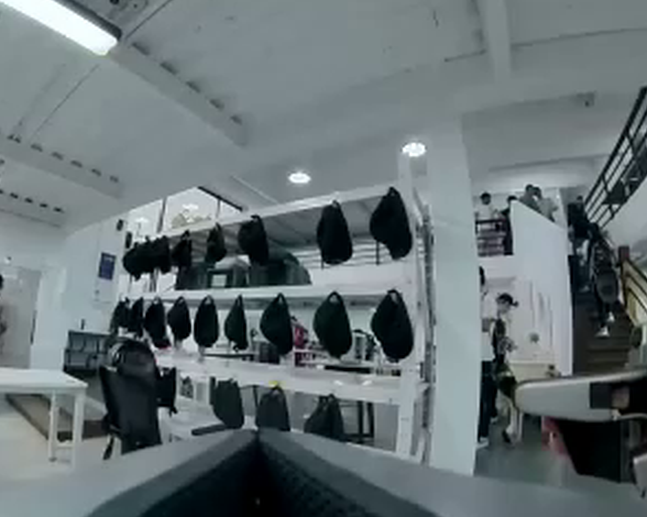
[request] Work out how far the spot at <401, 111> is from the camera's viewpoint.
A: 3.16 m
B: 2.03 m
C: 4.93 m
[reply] B: 2.03 m
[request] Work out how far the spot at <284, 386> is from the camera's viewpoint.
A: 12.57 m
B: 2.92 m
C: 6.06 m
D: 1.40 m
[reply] D: 1.40 m
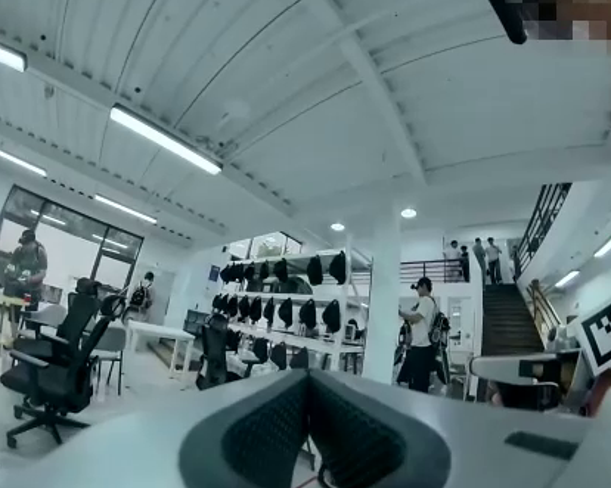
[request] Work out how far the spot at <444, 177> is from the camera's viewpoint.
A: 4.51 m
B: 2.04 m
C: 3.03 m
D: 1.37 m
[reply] B: 2.04 m
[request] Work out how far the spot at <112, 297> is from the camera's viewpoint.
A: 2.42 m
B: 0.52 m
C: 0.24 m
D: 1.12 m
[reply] D: 1.12 m
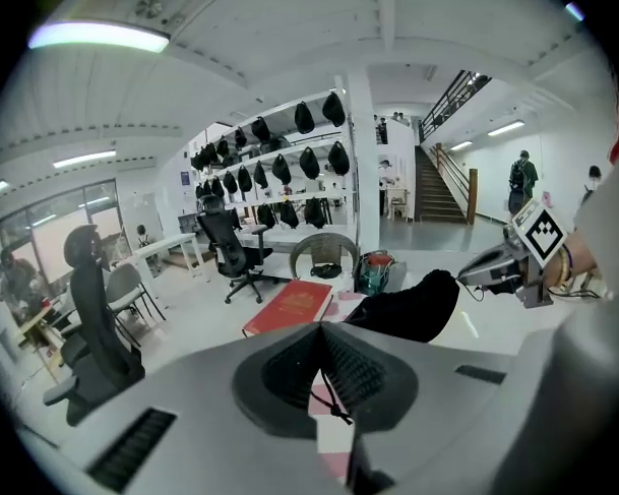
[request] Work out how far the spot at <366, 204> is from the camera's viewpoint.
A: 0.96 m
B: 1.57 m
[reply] B: 1.57 m
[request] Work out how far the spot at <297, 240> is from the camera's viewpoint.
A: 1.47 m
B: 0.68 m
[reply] A: 1.47 m
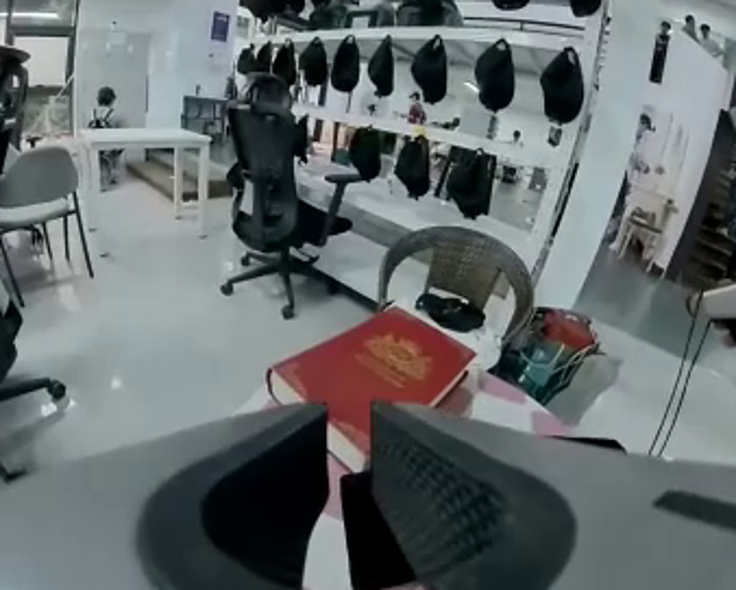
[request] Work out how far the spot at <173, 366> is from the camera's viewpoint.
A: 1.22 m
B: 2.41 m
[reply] A: 1.22 m
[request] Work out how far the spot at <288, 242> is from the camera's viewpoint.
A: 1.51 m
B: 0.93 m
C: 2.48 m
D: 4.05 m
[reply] A: 1.51 m
